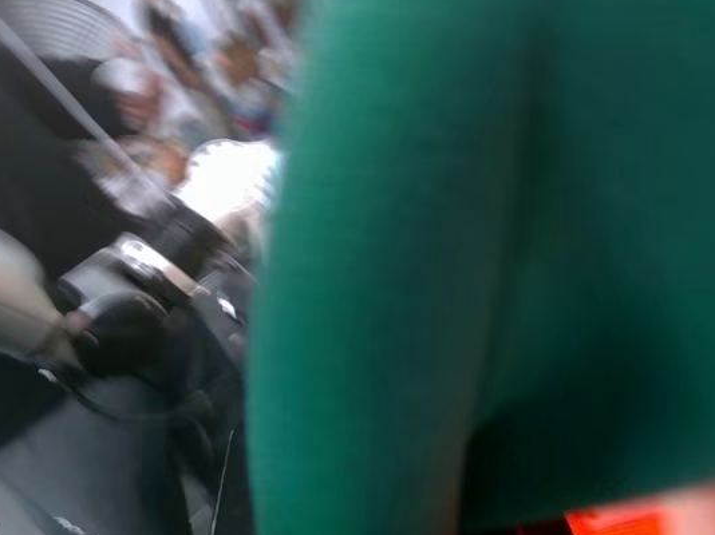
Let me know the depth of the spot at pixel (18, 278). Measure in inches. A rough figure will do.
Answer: around 13 inches
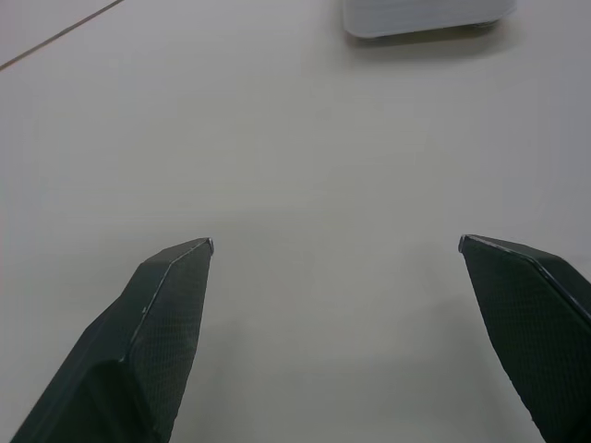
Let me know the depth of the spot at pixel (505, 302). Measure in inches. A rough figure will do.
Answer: around 3 inches
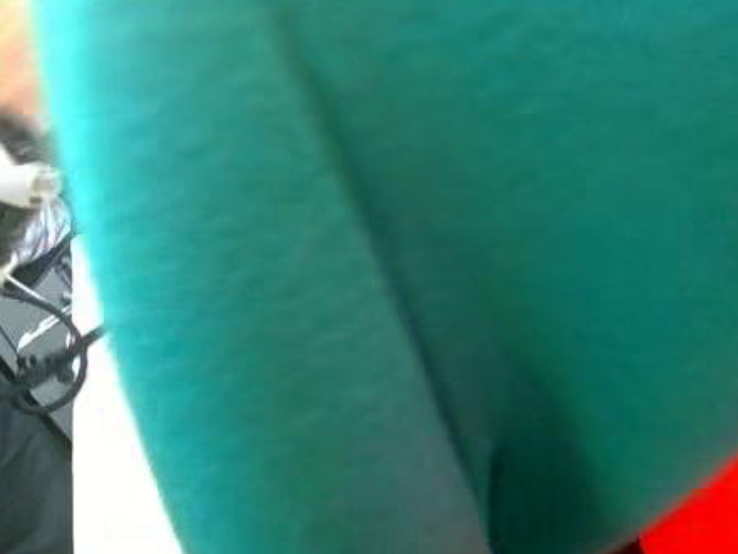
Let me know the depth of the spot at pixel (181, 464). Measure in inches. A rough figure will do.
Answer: around 2 inches
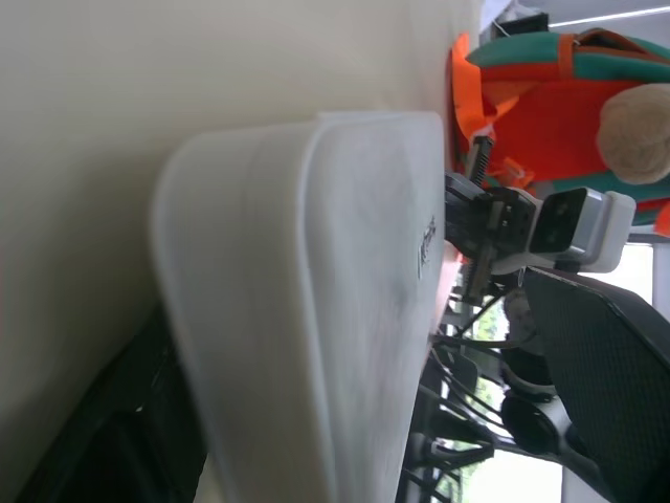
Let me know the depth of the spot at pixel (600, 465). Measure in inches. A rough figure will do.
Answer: around 3 inches
